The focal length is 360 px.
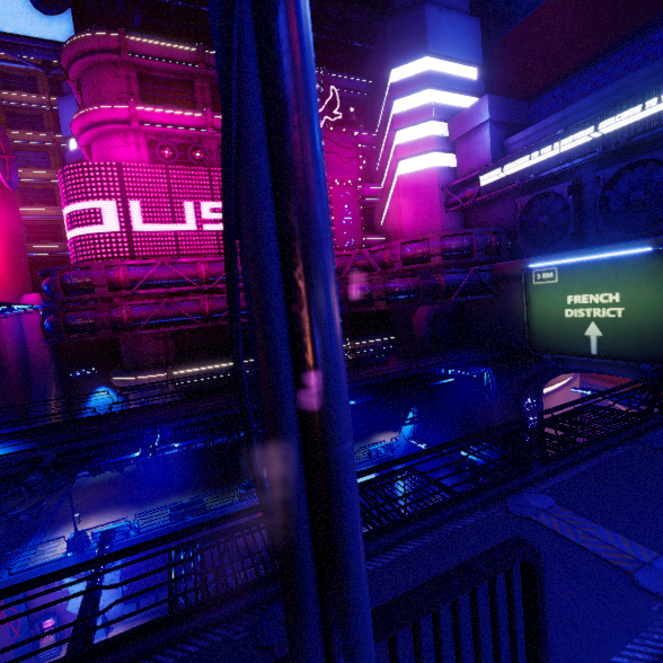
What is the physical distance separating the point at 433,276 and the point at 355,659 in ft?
77.7

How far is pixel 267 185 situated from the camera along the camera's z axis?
55cm

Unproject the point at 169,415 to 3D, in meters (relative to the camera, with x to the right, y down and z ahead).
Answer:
(-7.79, 4.06, 17.55)

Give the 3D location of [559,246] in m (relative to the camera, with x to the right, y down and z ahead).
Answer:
(14.65, -5.44, 22.85)

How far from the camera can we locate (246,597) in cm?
551

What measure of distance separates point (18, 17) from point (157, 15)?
34.8 ft

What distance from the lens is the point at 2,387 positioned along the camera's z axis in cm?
2949

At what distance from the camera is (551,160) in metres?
21.2

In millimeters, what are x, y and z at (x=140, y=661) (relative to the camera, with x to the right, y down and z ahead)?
(-2525, 4369, 4832)

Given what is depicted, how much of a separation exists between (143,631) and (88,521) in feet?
83.0

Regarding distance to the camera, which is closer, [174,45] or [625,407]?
[174,45]

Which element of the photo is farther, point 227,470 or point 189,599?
point 227,470

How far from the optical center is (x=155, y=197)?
2526 cm

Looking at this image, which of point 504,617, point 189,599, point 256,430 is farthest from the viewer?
point 189,599

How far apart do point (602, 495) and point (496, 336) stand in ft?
58.8

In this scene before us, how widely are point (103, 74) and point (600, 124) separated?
31.8 metres

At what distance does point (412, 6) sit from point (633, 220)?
82.8 ft

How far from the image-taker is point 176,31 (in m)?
32.9

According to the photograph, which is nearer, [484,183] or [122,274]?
[122,274]

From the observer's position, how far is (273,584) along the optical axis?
569 centimetres

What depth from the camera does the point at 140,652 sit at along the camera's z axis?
4.88 metres

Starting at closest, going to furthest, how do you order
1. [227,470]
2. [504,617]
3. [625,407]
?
[504,617] → [227,470] → [625,407]

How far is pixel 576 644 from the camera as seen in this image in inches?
172
